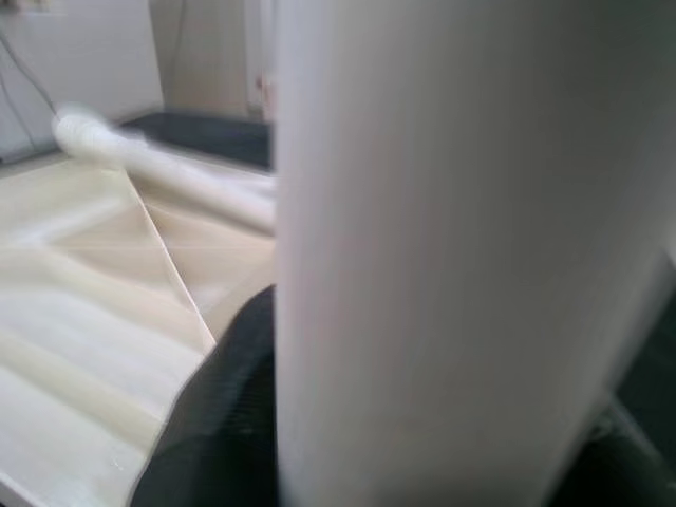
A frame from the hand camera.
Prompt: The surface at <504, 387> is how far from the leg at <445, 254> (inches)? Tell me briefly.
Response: About 0.8 in, straight-line.

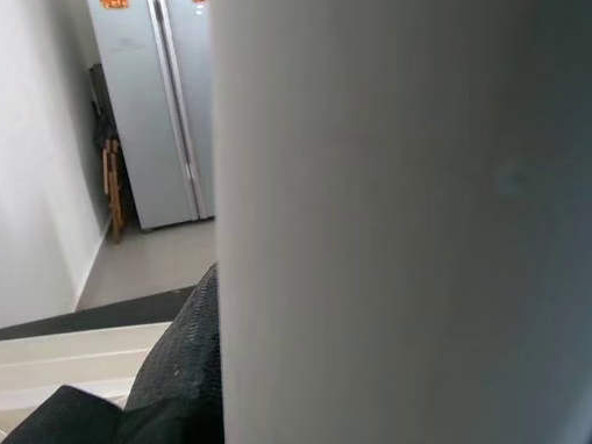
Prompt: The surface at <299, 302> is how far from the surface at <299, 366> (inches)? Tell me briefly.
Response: About 0.3 in, straight-line.

